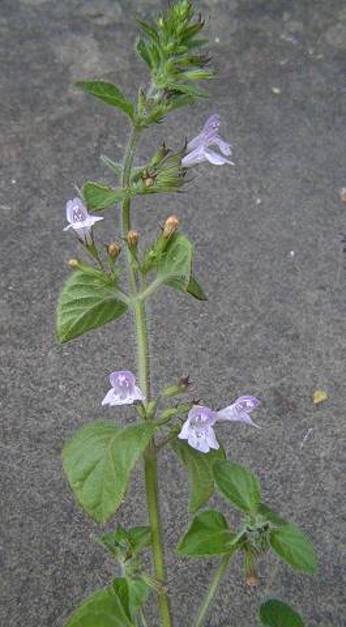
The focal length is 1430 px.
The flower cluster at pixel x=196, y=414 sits 42.6 cm from the camera.
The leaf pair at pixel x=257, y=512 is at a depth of 42.8 cm.
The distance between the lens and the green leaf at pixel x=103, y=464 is 41.7 cm.
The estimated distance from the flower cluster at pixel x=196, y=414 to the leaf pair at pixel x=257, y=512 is 3.5 cm.
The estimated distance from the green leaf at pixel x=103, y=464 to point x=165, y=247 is 6.8 cm.
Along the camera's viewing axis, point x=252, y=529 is 42.0 cm out.
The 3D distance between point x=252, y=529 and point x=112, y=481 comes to 4.4 cm.
